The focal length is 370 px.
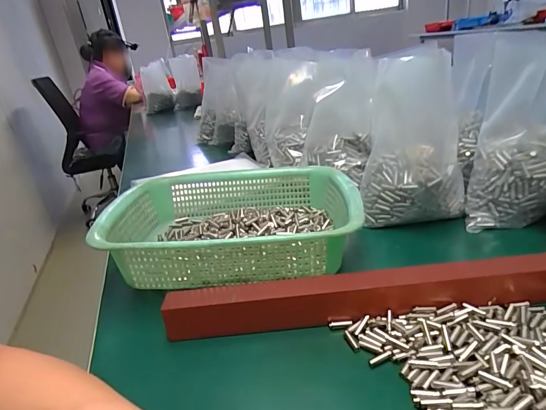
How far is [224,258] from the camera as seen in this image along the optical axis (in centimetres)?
37.4

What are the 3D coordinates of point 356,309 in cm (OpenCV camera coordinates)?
(7.7, 9.6, 33.7)

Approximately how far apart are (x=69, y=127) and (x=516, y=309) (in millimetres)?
2312

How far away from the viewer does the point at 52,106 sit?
203.2cm

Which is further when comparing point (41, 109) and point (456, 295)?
point (41, 109)

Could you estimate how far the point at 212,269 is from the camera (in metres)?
0.385

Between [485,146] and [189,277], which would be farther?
[485,146]

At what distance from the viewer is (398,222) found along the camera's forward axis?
494mm

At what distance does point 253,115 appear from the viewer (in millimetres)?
909

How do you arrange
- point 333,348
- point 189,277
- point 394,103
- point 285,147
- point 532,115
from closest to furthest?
point 333,348
point 189,277
point 532,115
point 394,103
point 285,147

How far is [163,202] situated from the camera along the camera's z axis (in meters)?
0.536

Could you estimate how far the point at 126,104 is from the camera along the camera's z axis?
207.5 cm

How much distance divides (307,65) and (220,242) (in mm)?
439

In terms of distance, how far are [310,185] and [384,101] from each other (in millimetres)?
157

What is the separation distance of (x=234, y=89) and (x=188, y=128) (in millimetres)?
745

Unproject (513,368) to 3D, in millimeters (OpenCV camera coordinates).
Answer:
(176, 120, 268)

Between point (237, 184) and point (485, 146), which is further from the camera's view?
point (237, 184)

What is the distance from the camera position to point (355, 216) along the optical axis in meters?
0.377

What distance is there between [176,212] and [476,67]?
19.09 inches

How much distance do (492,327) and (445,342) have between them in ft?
0.142

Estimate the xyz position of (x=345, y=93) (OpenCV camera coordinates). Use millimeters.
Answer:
(101, -154, 507)

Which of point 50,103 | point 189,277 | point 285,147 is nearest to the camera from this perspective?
point 189,277

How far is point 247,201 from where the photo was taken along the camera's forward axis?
559mm
